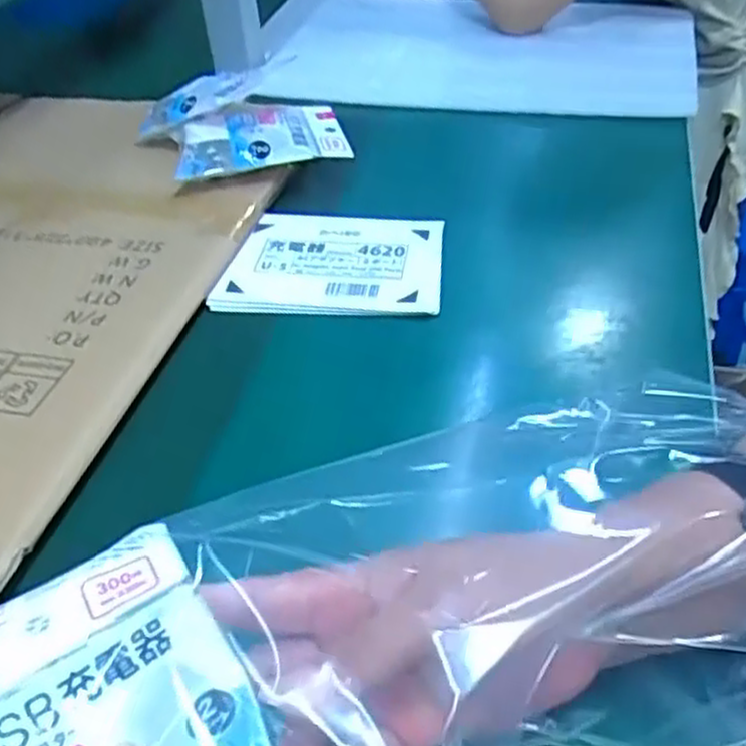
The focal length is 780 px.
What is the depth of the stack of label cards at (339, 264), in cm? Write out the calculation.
Opposite edges: (216, 282), (441, 287)
Real size ≈ 15.8 cm
Apparent size = √((441 - 216)² + (287 - 282)²) = 225 px
Distance from the camera = focal length × real size / apparent size = 780 × 15.8 / 225 = 54.8 cm
